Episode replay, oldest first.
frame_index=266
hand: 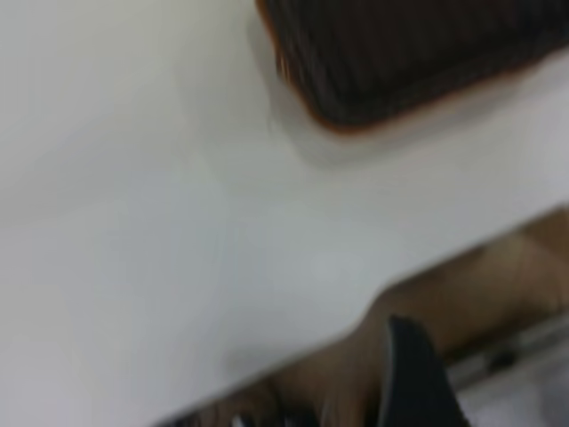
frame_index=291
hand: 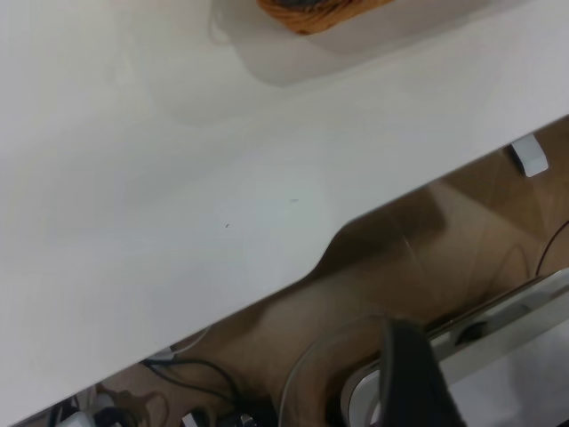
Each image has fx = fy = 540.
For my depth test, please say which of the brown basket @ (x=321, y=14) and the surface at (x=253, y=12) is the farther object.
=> The surface at (x=253, y=12)
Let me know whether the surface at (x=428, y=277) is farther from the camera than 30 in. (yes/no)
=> Yes
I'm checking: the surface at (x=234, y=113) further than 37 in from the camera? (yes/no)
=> No
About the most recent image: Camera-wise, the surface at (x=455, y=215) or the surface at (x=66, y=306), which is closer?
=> The surface at (x=66, y=306)
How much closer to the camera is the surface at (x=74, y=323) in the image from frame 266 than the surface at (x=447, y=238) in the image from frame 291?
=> 33.7 in
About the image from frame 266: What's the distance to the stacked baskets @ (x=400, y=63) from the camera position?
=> 20.9 in
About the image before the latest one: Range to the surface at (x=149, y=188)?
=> 21.8 in
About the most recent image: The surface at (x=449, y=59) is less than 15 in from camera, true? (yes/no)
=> No
